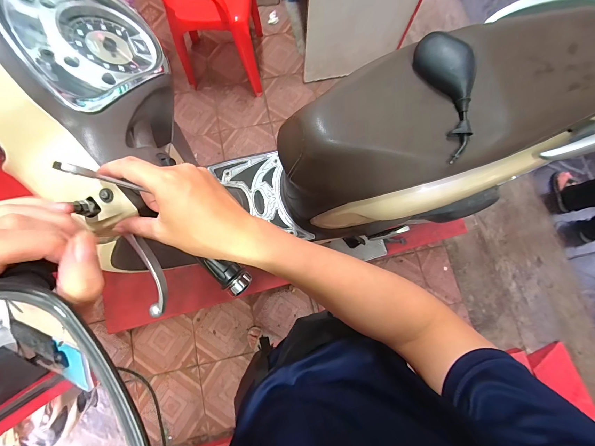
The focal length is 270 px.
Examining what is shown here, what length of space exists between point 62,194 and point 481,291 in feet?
5.45

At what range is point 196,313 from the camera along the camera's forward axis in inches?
51.15

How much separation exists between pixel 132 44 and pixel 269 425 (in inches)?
20.12

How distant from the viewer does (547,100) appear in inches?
22.48

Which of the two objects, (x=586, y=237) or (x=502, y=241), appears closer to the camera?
(x=502, y=241)

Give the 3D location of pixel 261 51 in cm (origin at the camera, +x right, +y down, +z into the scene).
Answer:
(-23.1, -109.0, 169.1)

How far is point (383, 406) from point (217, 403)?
1277mm

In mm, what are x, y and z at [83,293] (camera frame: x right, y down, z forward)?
(-121, 40, 150)

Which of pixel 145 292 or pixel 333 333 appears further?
pixel 145 292

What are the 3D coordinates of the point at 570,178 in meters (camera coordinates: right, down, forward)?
(1.719, -0.277, 1.678)

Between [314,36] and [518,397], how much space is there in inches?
60.28

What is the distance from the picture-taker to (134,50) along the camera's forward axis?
0.33 metres

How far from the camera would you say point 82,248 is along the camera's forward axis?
0.512 feet

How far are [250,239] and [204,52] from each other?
6.094 ft

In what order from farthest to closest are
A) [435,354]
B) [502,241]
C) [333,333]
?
[502,241], [333,333], [435,354]

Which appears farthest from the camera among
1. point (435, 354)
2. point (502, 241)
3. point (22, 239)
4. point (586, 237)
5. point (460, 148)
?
point (586, 237)

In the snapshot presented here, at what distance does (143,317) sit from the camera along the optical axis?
1285mm

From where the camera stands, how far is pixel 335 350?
387 mm

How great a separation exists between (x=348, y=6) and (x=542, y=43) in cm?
95.3

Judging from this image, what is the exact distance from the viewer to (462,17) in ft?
6.31

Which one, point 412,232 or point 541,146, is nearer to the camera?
point 541,146

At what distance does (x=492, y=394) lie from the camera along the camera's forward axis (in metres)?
0.21

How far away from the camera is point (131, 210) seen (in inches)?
10.37
